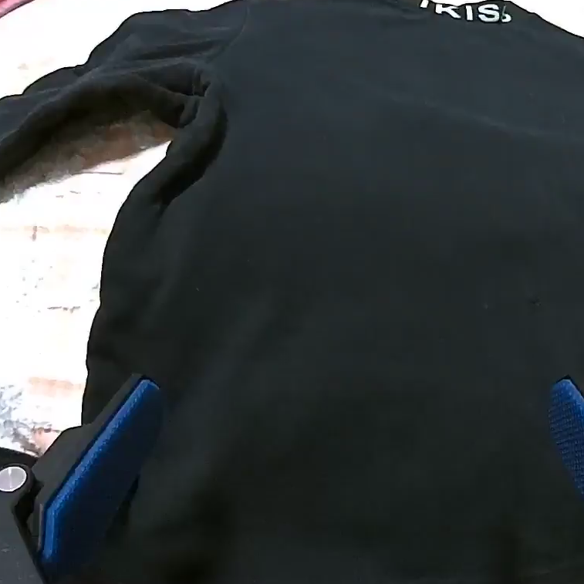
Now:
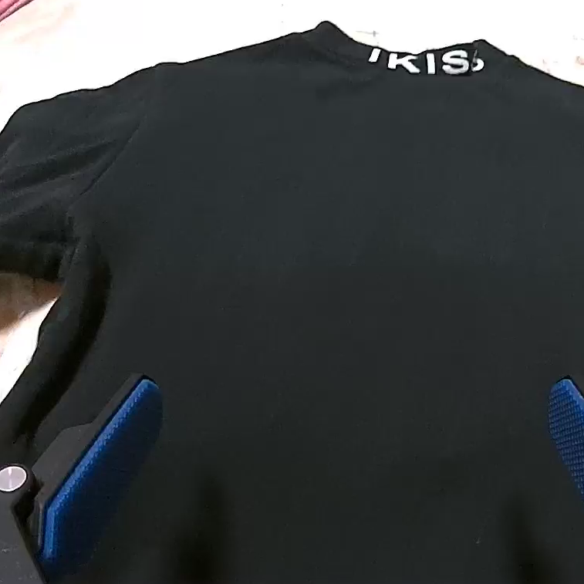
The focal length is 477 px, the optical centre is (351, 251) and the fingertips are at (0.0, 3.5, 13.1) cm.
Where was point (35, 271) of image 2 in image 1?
[163, 111]
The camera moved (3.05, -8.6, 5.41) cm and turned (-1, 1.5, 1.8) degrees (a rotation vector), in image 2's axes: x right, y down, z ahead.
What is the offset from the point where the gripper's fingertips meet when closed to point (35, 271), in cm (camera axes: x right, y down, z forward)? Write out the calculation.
In image 1: (163, 111)
Lens distortion: too large to triangulate
Estimated depth ≈ 17.9 cm
Right of the camera ≈ -14.1 cm
Down from the camera ≈ 0.9 cm
Offset = (right, down, depth) - fingertips = (-14.1, 0.9, 17.9) - (0.0, 3.5, 13.1) = (-14.1, -2.6, 4.8) cm
Between the fingers? no
